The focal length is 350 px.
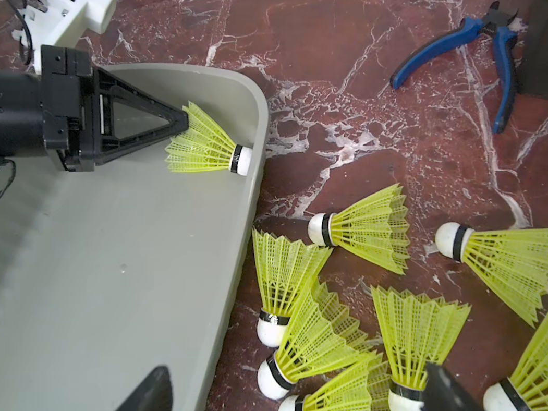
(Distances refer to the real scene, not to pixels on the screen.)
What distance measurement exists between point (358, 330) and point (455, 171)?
156 millimetres

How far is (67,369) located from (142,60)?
1.107 ft

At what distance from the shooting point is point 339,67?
0.380 m

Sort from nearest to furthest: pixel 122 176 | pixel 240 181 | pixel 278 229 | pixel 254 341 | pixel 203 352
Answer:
1. pixel 203 352
2. pixel 254 341
3. pixel 278 229
4. pixel 240 181
5. pixel 122 176

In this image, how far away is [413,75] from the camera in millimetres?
353

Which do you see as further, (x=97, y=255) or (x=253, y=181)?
(x=97, y=255)

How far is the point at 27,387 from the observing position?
31.6 cm

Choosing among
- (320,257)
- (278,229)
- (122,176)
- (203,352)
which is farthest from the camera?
(122,176)

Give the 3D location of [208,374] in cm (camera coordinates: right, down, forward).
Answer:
(-4.0, 9.7, 22.8)

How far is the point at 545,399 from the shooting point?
8.01 inches

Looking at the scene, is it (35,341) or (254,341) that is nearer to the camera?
(254,341)

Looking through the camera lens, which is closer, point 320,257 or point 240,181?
point 320,257

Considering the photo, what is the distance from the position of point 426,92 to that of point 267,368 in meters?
0.279

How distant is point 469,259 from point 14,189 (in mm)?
413

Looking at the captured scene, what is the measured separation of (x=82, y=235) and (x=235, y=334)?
7.44 inches

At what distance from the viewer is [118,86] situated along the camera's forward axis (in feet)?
0.915

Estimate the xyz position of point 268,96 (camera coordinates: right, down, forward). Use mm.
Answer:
(-5, -115, 387)

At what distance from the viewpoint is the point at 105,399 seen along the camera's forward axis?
0.296 metres

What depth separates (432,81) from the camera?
34.4 centimetres

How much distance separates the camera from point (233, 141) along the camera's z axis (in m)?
0.363

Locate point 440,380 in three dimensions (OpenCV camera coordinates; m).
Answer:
(0.041, 0.039, 0.085)

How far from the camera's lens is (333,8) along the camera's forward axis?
419 millimetres

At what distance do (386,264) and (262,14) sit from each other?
345 millimetres
